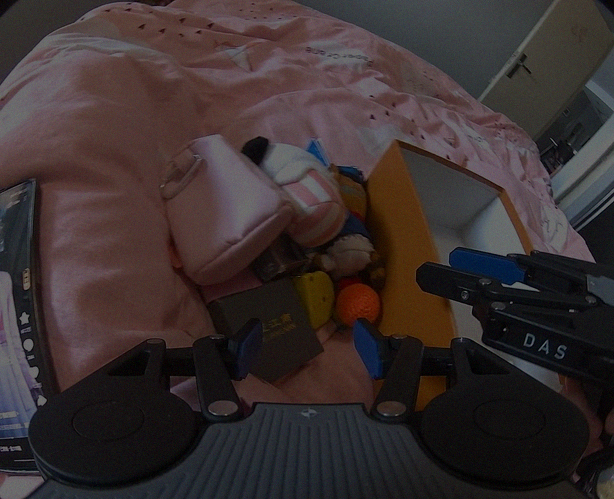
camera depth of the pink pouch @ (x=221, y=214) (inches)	8
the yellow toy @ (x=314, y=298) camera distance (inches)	10
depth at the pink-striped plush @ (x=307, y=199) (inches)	8
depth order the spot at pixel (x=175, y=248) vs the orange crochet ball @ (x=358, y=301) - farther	orange crochet ball @ (x=358, y=301)
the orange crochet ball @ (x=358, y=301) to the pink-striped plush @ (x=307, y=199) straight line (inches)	4
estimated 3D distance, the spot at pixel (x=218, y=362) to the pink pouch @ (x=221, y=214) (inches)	5
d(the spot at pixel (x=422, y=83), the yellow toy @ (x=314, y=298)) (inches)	35
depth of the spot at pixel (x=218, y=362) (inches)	3
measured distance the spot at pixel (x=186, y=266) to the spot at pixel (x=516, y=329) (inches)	8
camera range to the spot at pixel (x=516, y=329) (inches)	4
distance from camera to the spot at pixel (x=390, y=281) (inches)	10
